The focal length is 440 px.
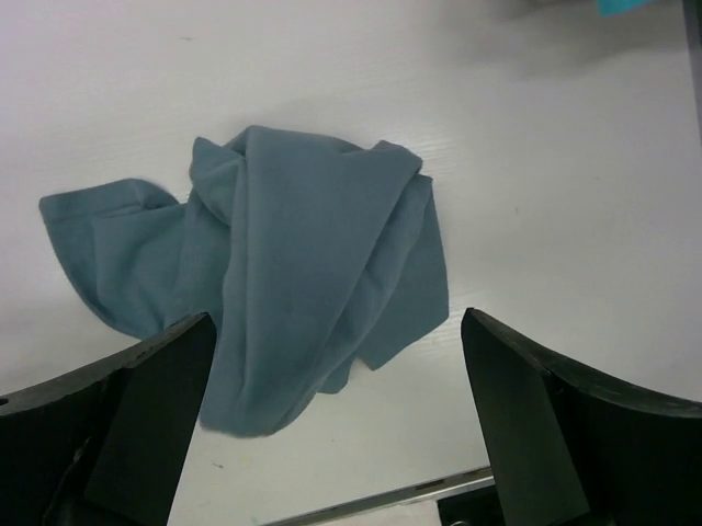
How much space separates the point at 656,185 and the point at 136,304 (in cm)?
49.9

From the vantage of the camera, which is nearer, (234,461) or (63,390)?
(63,390)

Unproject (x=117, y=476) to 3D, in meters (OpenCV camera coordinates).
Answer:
(-0.049, 0.043, 0.089)

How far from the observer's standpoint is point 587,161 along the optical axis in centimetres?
40.8

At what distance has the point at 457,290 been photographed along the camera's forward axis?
410 mm

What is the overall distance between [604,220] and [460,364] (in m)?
0.20

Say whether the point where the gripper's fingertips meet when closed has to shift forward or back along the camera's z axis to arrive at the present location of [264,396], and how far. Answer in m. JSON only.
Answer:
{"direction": "forward", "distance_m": 0.128}

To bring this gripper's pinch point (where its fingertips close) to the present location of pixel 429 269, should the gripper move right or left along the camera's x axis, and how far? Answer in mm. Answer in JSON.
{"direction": "right", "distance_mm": 71}

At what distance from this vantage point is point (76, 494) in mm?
76

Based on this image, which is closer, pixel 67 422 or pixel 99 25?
pixel 67 422

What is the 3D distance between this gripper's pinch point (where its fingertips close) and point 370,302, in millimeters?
155

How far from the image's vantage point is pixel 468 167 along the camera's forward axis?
1.311ft

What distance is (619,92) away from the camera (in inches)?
15.94

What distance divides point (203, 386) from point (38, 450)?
73 mm

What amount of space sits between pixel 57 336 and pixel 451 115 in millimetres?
407

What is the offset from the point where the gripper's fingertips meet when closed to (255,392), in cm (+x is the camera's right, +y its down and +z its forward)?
(-5.7, 6.2, 12.7)

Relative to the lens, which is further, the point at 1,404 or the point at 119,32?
the point at 119,32

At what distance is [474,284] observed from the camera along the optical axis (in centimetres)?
41.1

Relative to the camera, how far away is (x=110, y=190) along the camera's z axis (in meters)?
0.37

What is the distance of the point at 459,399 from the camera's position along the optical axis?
1.378 ft

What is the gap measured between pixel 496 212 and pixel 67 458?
15.30 inches

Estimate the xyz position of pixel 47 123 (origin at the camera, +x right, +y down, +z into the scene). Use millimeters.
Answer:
(-261, -122, 365)

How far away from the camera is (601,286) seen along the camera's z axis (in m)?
0.42

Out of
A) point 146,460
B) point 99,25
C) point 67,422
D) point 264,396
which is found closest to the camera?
point 67,422

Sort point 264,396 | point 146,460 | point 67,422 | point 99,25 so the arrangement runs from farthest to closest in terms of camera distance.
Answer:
1. point 99,25
2. point 264,396
3. point 146,460
4. point 67,422

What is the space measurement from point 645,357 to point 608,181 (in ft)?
0.60

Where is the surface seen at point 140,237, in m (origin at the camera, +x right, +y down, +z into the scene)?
(-0.179, -0.024, 0.364)
